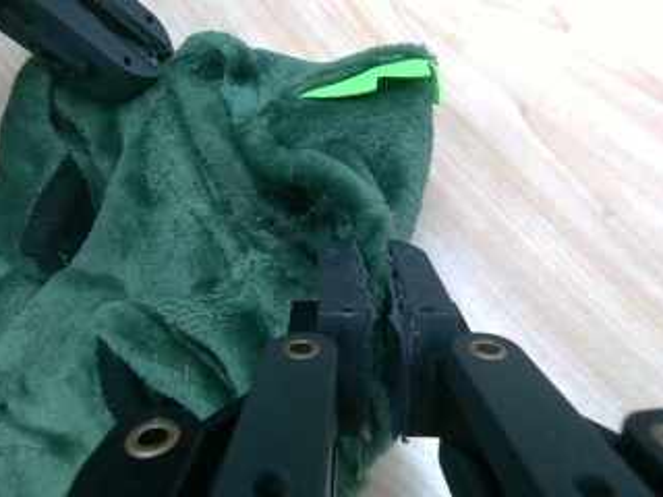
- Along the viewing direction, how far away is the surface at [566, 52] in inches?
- ~8.0 inches
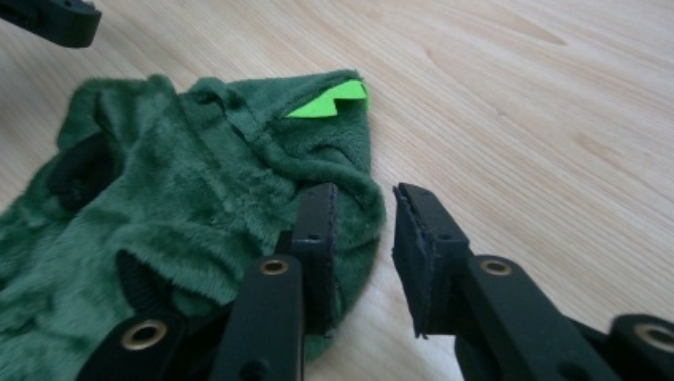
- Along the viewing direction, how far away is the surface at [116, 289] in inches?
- ~4.3 inches
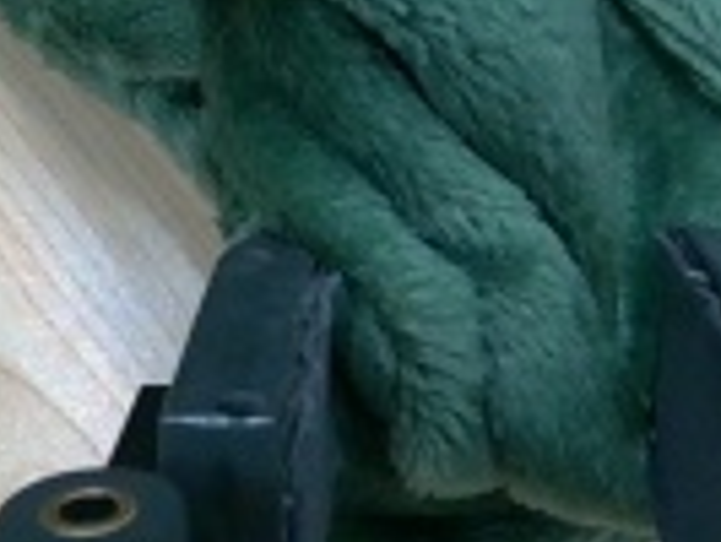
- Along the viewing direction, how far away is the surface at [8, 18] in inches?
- ~7.3 inches
